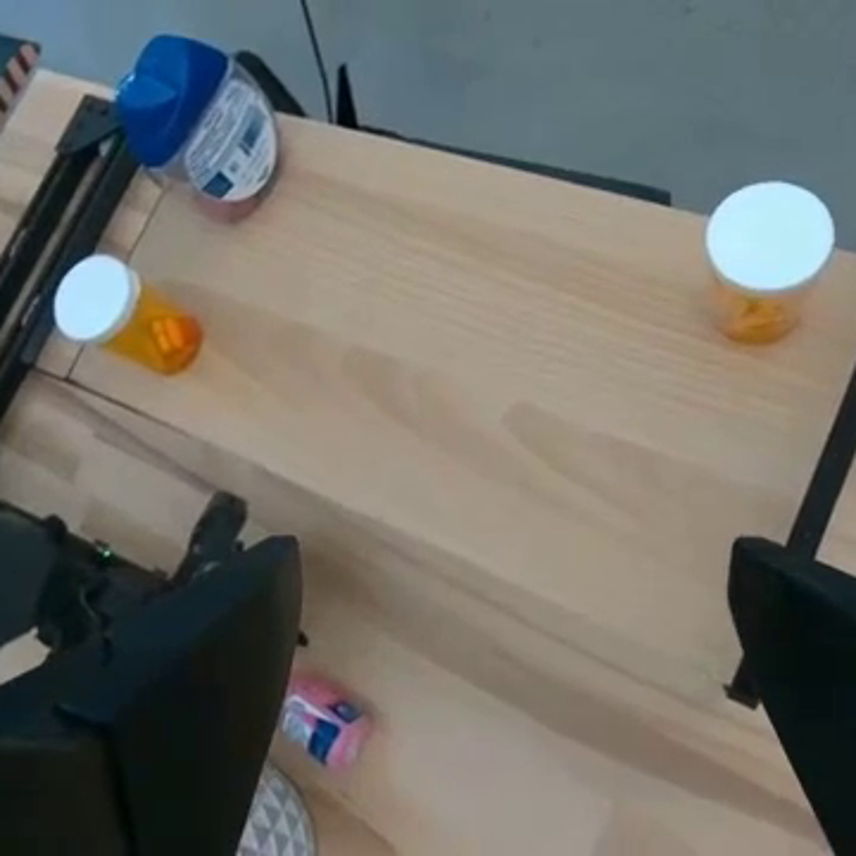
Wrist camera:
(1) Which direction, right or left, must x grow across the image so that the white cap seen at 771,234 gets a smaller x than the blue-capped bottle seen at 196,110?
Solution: Left.
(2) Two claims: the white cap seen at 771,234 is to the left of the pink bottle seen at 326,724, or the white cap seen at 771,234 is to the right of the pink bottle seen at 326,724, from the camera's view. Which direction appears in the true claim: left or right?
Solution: Right.
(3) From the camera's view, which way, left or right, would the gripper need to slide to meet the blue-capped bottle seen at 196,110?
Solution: Left.
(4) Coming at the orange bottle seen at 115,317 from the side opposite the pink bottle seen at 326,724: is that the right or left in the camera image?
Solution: Left.
